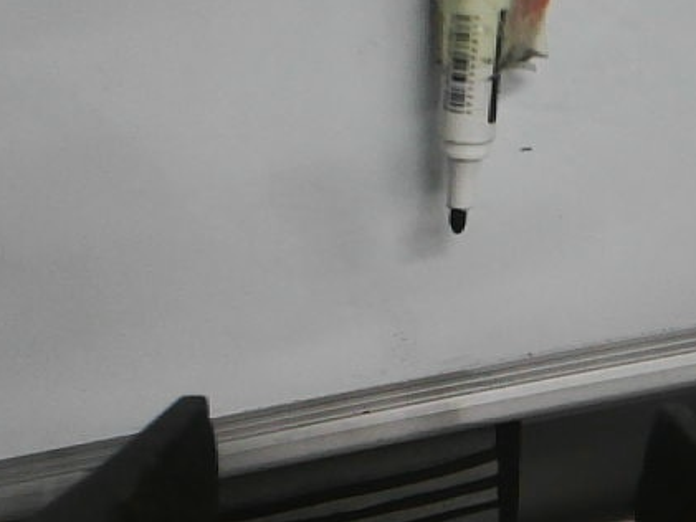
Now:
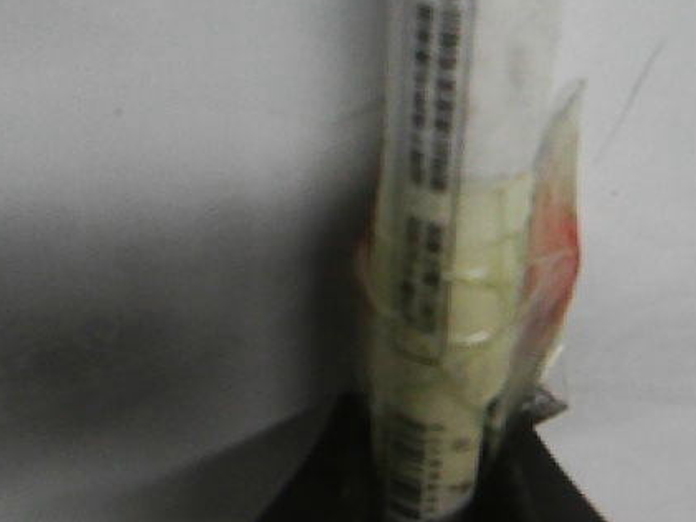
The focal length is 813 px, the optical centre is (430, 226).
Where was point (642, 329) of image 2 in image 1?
[577, 56]
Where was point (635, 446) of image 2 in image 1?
[577, 149]
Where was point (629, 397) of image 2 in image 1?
[572, 107]
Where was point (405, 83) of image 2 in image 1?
out of view
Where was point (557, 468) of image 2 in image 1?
on the gripper
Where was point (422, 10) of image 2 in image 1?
out of view
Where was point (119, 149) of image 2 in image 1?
out of view
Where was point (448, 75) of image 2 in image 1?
out of view
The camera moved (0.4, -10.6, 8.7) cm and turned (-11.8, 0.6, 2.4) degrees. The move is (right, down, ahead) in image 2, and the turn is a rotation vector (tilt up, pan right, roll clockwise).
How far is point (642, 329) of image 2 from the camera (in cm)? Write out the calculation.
Match in image 1: (577, 56)
Lens distortion: small
Without the rotation = (577, 56) rotated by (11.8, -0.6, -2.4) degrees = (567, -135)
Shift in y = -135 - 329 = -464 px
Pixels from centre = -135 - 226 = -361 px
Depth = (focal length * move down - pixels from centre * move ahead) / shift = (813 * (-10.6) - (-361) * 8.7) / (-464) = (-8617.8 - (-3140.7)) / (-464) = -5477.1 / (-464) = 11.8 cm
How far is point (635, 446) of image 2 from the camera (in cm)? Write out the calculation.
Match in image 1: (577, 149)
Lens distortion: small
Without the rotation = (577, 149) rotated by (11.8, -0.6, -2.4) degrees = (567, -32)
Shift in y = -32 - 446 = -478 px
Pixels from centre = -32 - 226 = -258 px
Depth = (focal length * move down - pixels from centre * move ahead) / shift = (813 * (-10.6) - (-258) * 8.7) / (-478) = (-8617.8 - (-2244.6)) / (-478) = -6373.2 / (-478) = 13.3 cm
